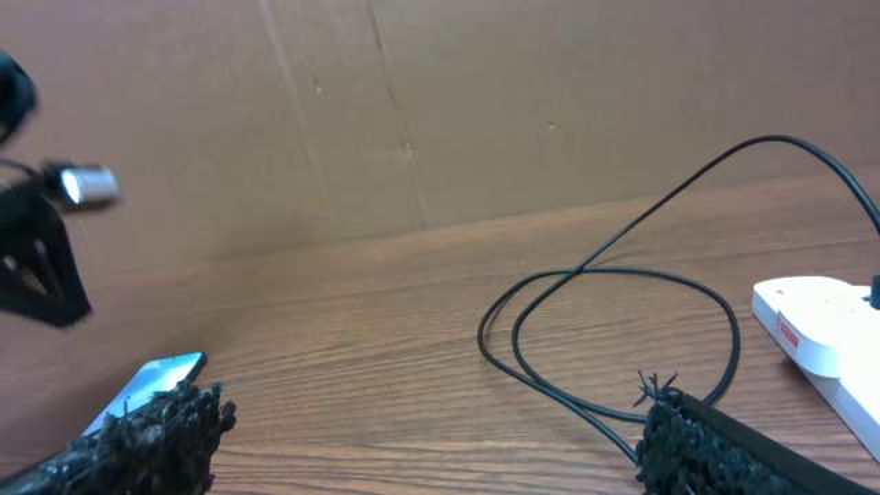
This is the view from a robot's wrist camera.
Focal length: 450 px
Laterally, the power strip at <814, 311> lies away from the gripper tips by 23.0 centimetres right.
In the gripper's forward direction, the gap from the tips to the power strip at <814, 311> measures 15.8 centimetres.
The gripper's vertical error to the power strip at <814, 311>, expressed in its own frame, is 7.7 centimetres down.
